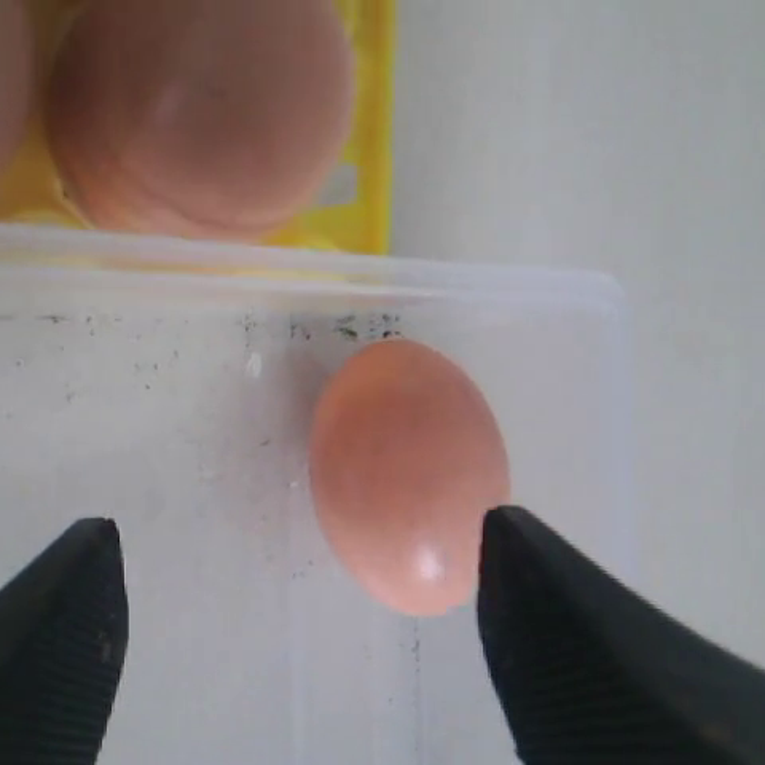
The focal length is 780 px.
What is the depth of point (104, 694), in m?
0.107
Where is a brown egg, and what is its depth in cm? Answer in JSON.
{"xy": [408, 453], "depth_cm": 15.0}
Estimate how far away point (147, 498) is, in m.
0.167
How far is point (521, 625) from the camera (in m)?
0.102
